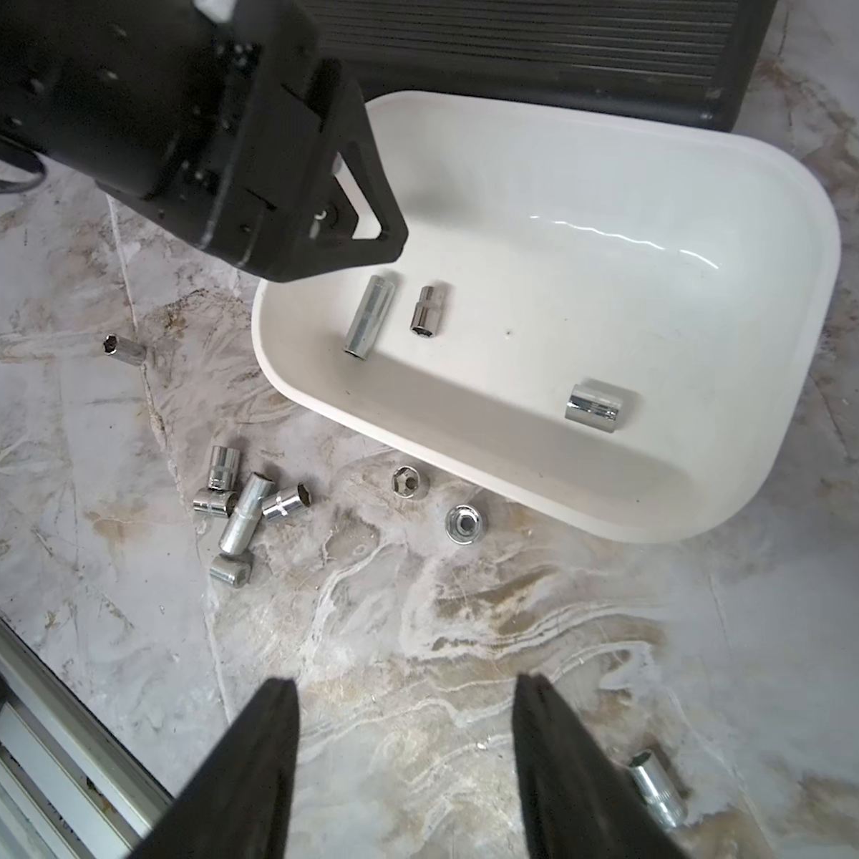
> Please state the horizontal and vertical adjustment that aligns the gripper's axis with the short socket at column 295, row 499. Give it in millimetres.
left: 68 mm, down: 76 mm
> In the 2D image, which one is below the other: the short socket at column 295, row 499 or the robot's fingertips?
the robot's fingertips
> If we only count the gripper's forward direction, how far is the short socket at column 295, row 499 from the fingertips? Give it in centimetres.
approximately 17.5 cm
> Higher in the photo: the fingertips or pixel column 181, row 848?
the fingertips
